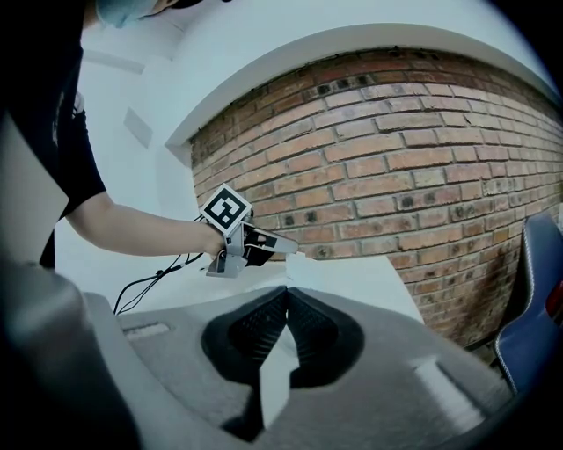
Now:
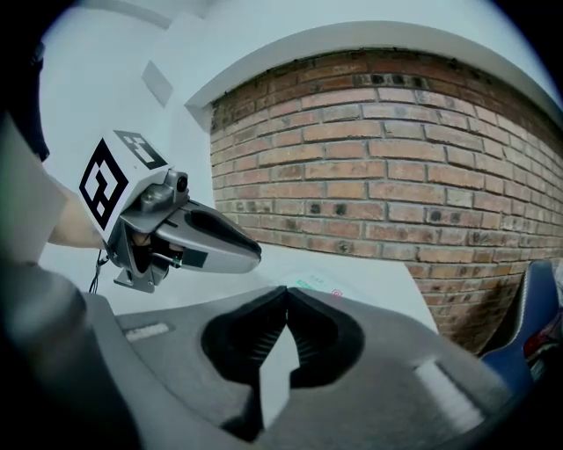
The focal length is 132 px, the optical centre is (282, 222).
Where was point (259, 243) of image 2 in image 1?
hidden
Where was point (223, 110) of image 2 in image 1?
[199, 145]
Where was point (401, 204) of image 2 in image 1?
[368, 199]
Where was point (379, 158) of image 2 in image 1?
[336, 162]
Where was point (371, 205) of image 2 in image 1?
[339, 206]
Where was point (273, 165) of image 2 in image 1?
[246, 188]
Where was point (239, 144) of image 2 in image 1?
[217, 174]
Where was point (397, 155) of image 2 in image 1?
[353, 154]
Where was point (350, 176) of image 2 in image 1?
[313, 184]
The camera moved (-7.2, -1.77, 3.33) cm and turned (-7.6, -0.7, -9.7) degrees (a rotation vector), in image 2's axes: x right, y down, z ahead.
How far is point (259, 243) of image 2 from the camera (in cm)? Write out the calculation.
In image 1: hidden, so can't triangulate
Depth by eye: about 55.4 cm
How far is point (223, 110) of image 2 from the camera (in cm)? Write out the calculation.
In image 1: (199, 145)
Lens distortion: too large to triangulate
Depth by eye: about 50.0 cm
